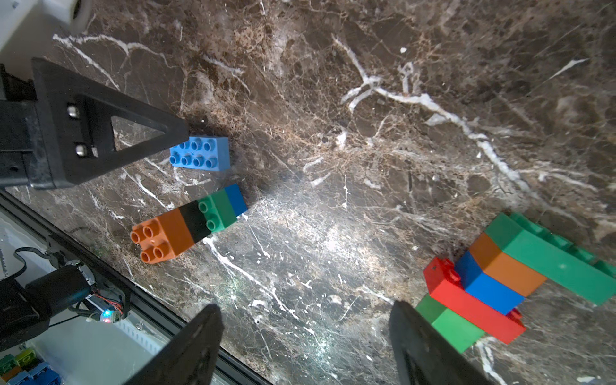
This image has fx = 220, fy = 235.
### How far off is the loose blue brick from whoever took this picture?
221mm

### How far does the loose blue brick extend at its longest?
65mm

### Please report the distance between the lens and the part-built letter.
156mm

